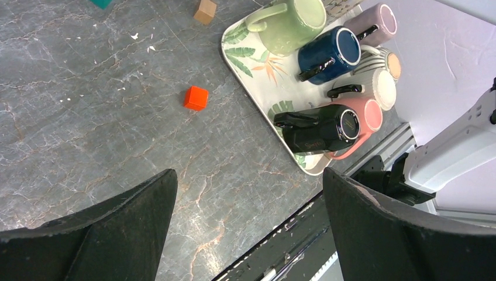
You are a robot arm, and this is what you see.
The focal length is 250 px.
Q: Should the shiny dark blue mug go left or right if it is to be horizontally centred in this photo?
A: Left.
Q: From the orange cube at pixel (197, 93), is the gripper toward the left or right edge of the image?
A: Right.
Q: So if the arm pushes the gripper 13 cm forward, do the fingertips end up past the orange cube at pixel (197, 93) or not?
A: No.
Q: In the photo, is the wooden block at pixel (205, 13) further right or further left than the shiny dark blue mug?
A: Left.
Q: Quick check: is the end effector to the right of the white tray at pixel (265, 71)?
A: No.
